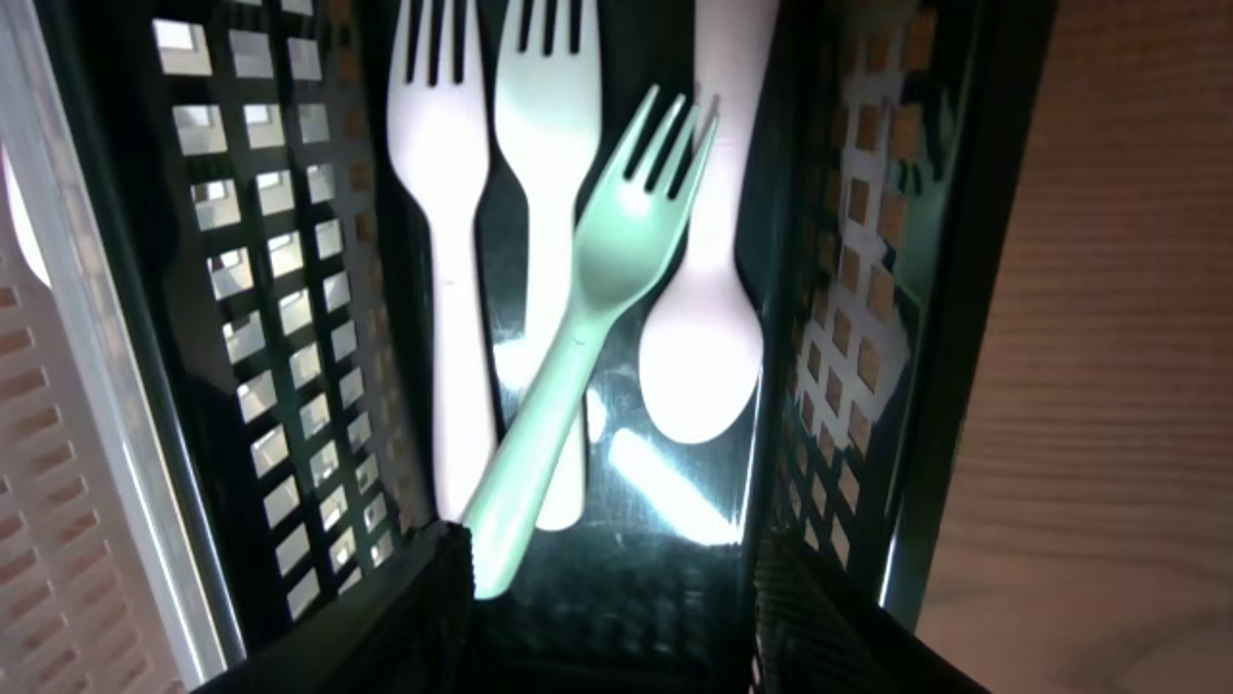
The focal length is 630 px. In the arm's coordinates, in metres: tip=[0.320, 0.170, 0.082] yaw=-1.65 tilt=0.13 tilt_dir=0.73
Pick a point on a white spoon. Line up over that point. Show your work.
White spoon: at (700, 349)
Going straight down, the gripper lands at: (641, 369)
Error right in the picture ≈ 0.016 m
Error up in the picture ≈ 0.006 m
Picture right, in the arm's axes = (cos(yaw), sin(yaw)) = (cos(-1.65), sin(-1.65)) = (-0.079, -0.997)
Picture up, in the arm's axes = (-sin(yaw), cos(yaw)) = (0.997, -0.079)
Move = error right × picture right + error up × picture up = 0.016 × (-0.079, -0.997) + 0.006 × (0.997, -0.079) = (0.005, -0.016) m
New position = tip + move = (0.320, 0.170) + (0.005, -0.016) = (0.325, 0.154) m
Distance to move = √(0.005² + (-0.016)²) = 0.017 m
Lined up to begin with (within 0.02 m)? 0.017 < 0.02, so yes
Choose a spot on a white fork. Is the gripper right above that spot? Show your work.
White fork: at (546, 106)
Going straight down, the gripper lands at: (641, 369)
Error right in the picture ≈ -0.024 m
Error up in the picture ≈ 0.068 m
Picture right, in the arm's axes = (cos(yaw), sin(yaw)) = (cos(-1.65), sin(-1.65)) = (-0.079, -0.997)
Picture up, in the arm's axes = (-sin(yaw), cos(yaw)) = (0.997, -0.079)
Move = error right × picture right + error up × picture up = -0.024 × (-0.079, -0.997) + 0.068 × (0.997, -0.079) = (0.070, 0.019) m
New position = tip + move = (0.320, 0.170) + (0.070, 0.019) = (0.390, 0.189) m
Distance to move = √(0.070² + 0.019²) = 0.073 m
Lined up (within 0.02 m)? 0.073 ≥ 0.02, so no
